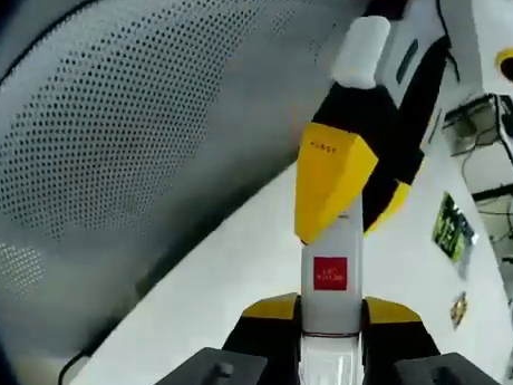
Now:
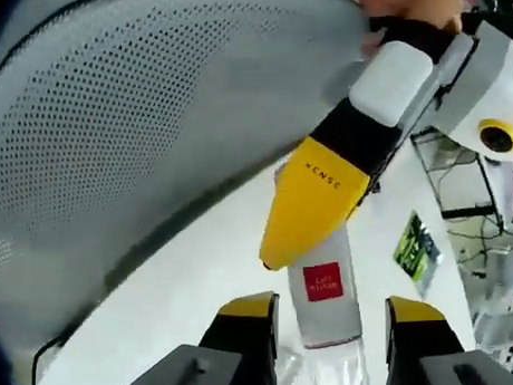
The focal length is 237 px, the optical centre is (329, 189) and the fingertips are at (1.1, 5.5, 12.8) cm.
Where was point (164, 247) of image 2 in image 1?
[195, 249]
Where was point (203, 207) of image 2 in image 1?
[234, 206]
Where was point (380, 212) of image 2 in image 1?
[415, 195]
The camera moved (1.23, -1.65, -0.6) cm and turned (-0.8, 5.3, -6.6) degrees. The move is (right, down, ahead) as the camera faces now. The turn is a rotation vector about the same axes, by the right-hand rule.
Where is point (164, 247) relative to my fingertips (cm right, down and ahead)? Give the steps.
Same point in image 1: (195, 249)
Lens distortion: too large to triangulate
Depth ≈ 16.7 cm
Right of the camera ≈ -14.5 cm
Down from the camera ≈ 5.1 cm
Offset = (right, down, depth) - fingertips = (-14.5, 5.1, 16.7) - (1.1, 5.5, 12.8) = (-15.6, -0.4, 3.9) cm
Between the fingers? no
